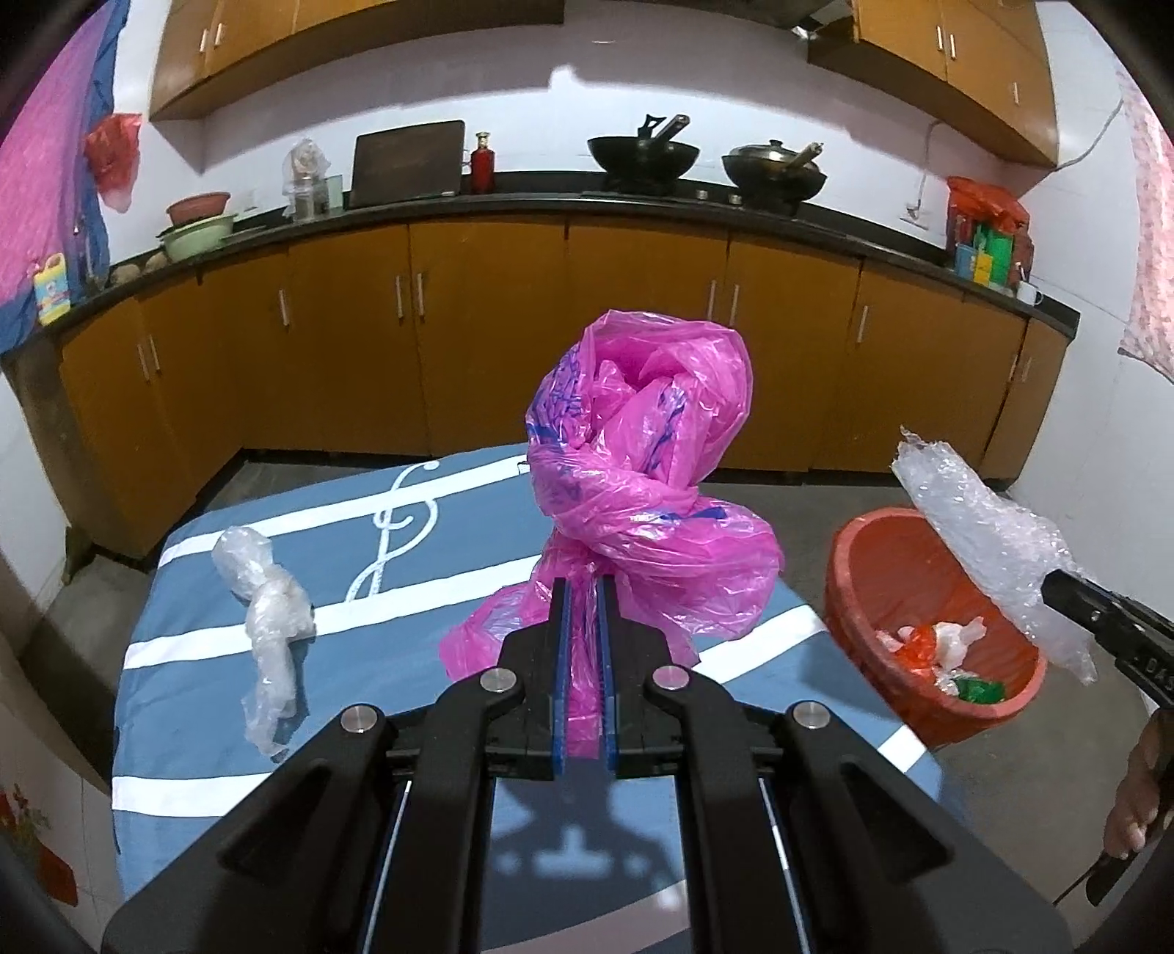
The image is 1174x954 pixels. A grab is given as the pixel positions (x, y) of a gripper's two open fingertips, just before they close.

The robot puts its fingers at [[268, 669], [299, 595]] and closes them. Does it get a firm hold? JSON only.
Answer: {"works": false, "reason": "too_narrow"}

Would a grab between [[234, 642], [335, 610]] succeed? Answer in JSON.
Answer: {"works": true}

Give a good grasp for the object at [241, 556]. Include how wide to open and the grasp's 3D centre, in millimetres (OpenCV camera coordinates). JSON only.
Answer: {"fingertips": [[244, 642], [323, 611]], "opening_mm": 69, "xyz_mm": [-216, 107, 256]}

